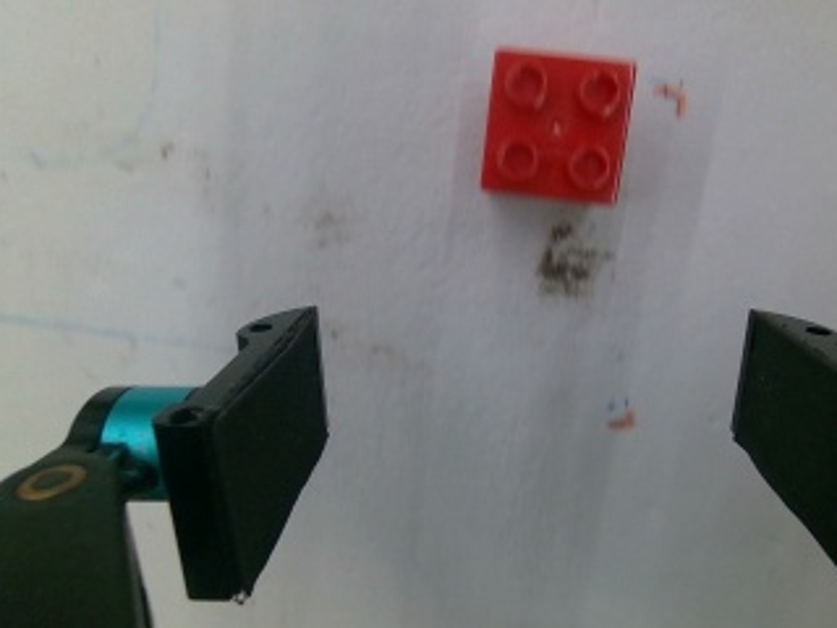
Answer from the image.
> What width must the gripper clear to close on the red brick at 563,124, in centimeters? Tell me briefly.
The span of the red brick at 563,124 from edge to edge is 3.7 centimeters.
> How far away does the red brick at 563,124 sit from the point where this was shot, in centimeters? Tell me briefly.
The z-distance from the camera to the red brick at 563,124 is 14.9 centimeters.
